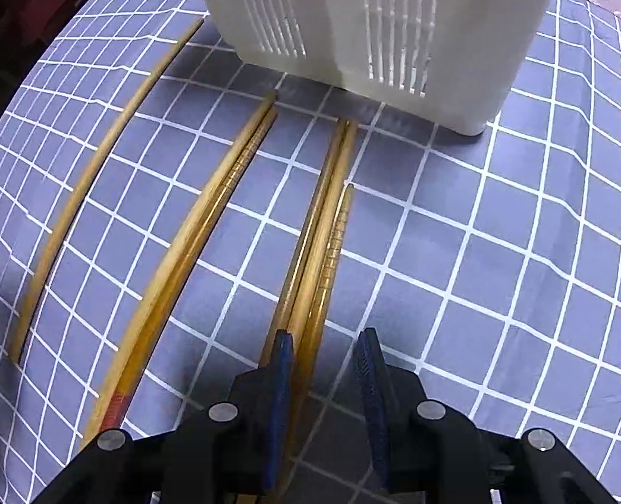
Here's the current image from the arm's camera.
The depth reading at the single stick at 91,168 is 17.9 cm.
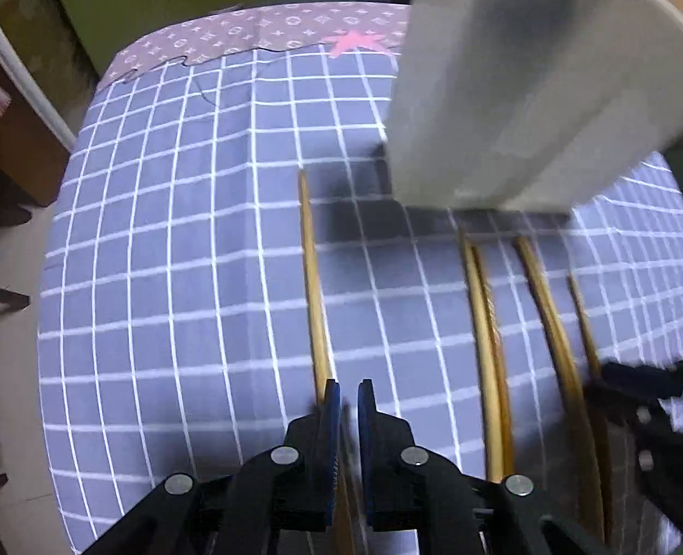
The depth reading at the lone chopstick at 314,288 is 16.5 cm.
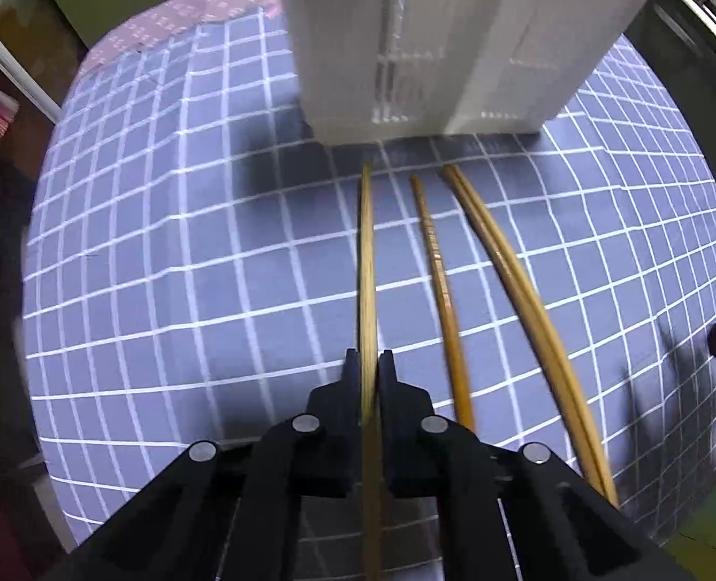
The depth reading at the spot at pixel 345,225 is 14.7 cm.
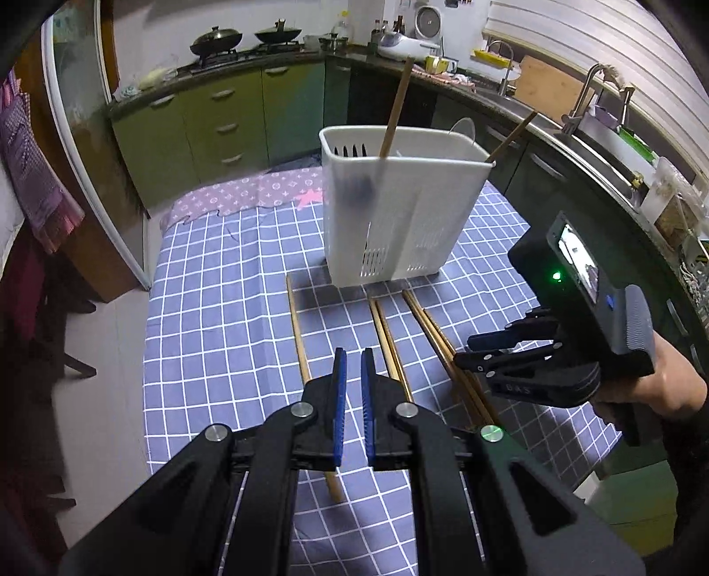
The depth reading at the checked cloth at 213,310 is 27.2 cm.
